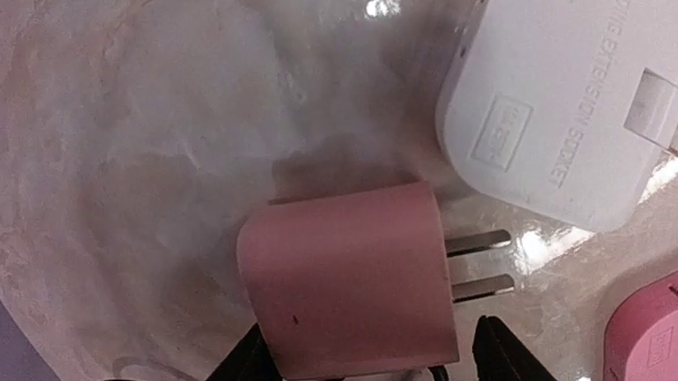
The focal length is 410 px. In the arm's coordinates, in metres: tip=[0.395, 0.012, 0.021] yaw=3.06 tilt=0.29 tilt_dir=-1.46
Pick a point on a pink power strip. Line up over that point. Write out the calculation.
Pink power strip: at (672, 338)
Where the gripper would land: (376, 338)
Offset right in the picture ≈ 0.090 m
Offset up in the picture ≈ -0.012 m
Picture right, in the arm's axes = (cos(yaw), sin(yaw)) = (cos(3.06), sin(3.06)) = (-0.997, 0.082)
Picture up, in the arm's axes = (-sin(yaw), cos(yaw)) = (-0.082, -0.997)
Move = offset right * picture right + offset up * picture up = 0.090 * (-0.997, 0.082) + (-0.012) * (-0.082, -0.997) = (-0.089, 0.019) m
New position = tip + move = (0.395, 0.012) + (-0.089, 0.019) = (0.306, 0.031) m
Distance to move = sqrt((-0.089)^2 + 0.019^2) = 0.091 m
Lined up before moving (within 0.02 m)? 0.091 >= 0.02, so no
